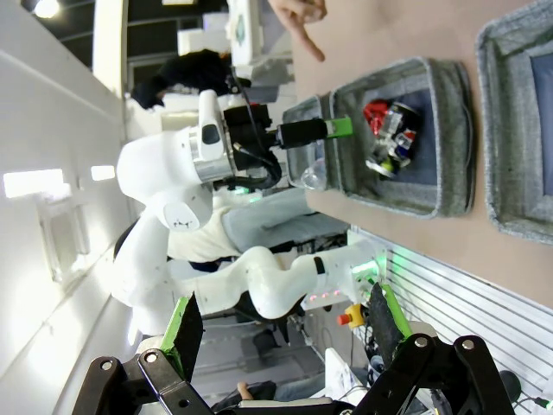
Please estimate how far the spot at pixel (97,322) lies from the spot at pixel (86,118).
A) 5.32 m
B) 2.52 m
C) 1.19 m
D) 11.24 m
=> B) 2.52 m
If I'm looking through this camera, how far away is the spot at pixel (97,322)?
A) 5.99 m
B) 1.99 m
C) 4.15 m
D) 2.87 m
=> D) 2.87 m
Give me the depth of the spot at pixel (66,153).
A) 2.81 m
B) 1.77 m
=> A) 2.81 m
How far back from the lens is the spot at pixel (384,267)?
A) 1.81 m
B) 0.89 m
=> B) 0.89 m
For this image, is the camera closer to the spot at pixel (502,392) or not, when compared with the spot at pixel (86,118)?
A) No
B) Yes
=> B) Yes
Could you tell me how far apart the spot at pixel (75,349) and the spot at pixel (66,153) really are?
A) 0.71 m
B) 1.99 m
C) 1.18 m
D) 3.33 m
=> B) 1.99 m
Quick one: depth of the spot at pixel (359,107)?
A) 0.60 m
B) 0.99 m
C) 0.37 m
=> A) 0.60 m
